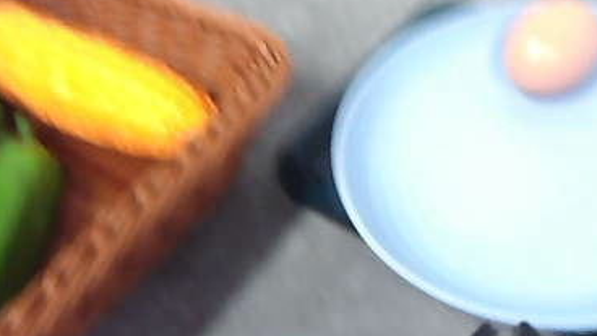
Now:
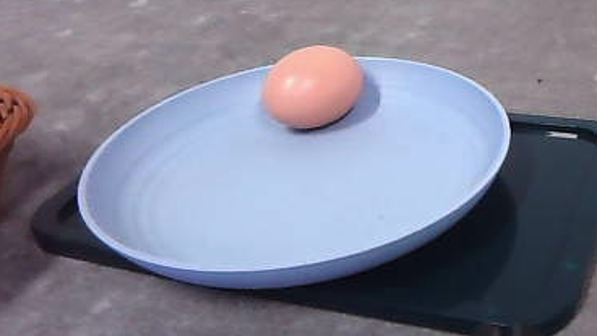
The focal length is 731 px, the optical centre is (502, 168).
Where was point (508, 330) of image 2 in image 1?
out of view
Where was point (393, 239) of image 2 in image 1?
out of view
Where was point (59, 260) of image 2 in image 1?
[305, 217]
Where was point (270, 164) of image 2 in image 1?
[505, 135]
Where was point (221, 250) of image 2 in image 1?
[468, 251]
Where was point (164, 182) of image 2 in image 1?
[404, 144]
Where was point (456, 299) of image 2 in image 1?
out of view
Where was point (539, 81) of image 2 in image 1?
out of view
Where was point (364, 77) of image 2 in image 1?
out of view
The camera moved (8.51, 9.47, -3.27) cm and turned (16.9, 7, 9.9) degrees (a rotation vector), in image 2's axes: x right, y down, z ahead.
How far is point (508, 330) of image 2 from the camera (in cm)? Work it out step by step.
Same point in image 1: out of view, so can't triangulate
Depth by eye ≈ 27.9 cm
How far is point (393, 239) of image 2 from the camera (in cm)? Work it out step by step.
Same point in image 1: out of view, so can't triangulate
Depth by eye ≈ 28.4 cm
